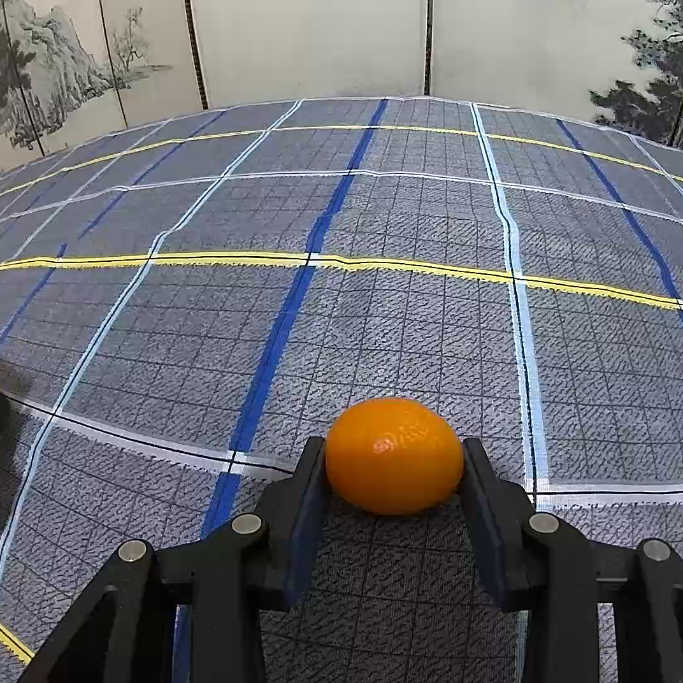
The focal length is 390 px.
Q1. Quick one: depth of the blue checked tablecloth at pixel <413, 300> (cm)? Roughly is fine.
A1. Close to 17 centimetres.

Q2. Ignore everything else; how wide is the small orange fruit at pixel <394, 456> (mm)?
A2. Just about 37 millimetres.

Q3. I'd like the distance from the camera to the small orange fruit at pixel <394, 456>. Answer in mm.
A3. Its depth is about 97 millimetres.

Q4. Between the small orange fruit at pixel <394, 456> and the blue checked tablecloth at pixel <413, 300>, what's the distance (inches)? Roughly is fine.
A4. Just about 4 inches.

